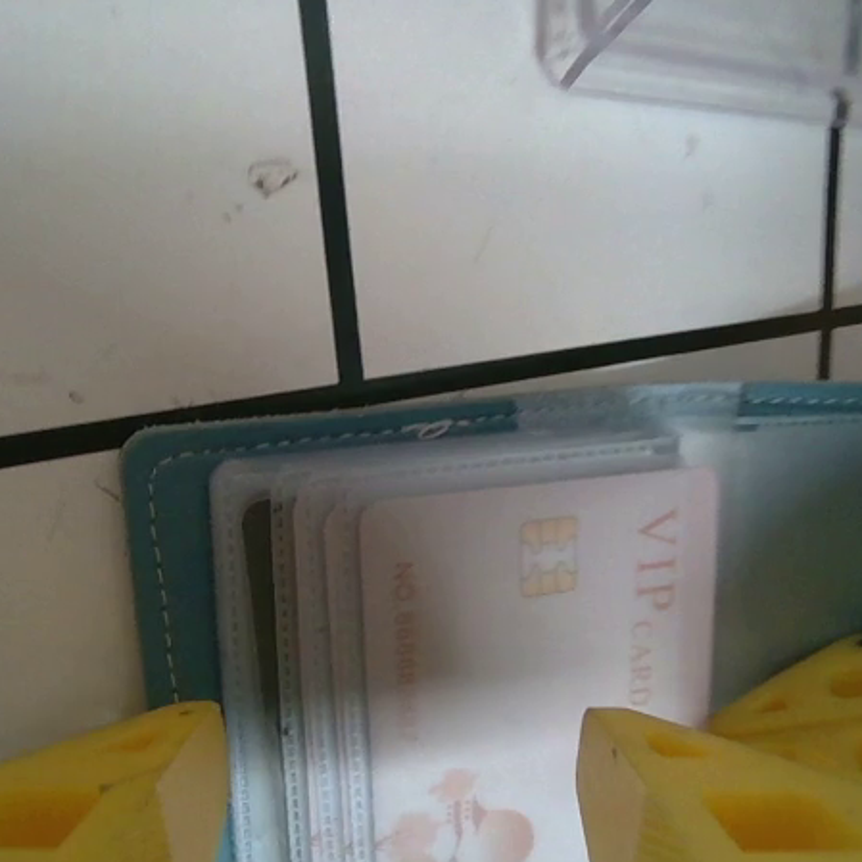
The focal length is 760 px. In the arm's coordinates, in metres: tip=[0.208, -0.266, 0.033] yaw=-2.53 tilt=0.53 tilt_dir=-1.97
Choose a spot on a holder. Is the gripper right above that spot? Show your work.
Holder: pixel (703, 48)
Going straight down, the gripper lands at: (364, 700)
Error right in the picture ≈ 0.064 m
Error up in the picture ≈ 0.095 m
Picture right, in the arm's axes = (cos(yaw), sin(yaw)) = (cos(-2.53), sin(-2.53)) = (-0.819, -0.574)
Picture up, in the arm's axes = (-sin(yaw), cos(yaw)) = (0.574, -0.819)
Move = error right × picture right + error up × picture up = 0.064 × (-0.819, -0.574) + 0.095 × (0.574, -0.819) = (0.002, -0.115) m
Target = tip + move = (0.208, -0.266) + (0.002, -0.115) = (0.210, -0.381) m
Distance to move = √(0.002² + (-0.115)²) = 0.115 m
Lined up (within 0.02 m)? 0.115 ≥ 0.02, so no
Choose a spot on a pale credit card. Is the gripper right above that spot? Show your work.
Pale credit card: pixel (530, 653)
Going straight down, the gripper lands at: (364, 700)
Error right in the picture ≈ 0.024 m
Error up in the picture ≈ 0.004 m
Picture right, in the arm's axes = (cos(yaw), sin(yaw)) = (cos(-2.53), sin(-2.53)) = (-0.819, -0.574)
Picture up, in the arm's axes = (-sin(yaw), cos(yaw)) = (0.574, -0.819)
Move = error right × picture right + error up × picture up = 0.024 × (-0.819, -0.574) + 0.004 × (0.574, -0.819) = (-0.017, -0.017) m
Target = tip + move = (0.208, -0.266) + (-0.017, -0.017) = (0.191, -0.283) m
Distance to move = √((-0.017)² + (-0.017)²) = 0.024 m
Lined up (within 0.02 m)? 0.024 ≥ 0.02, so no
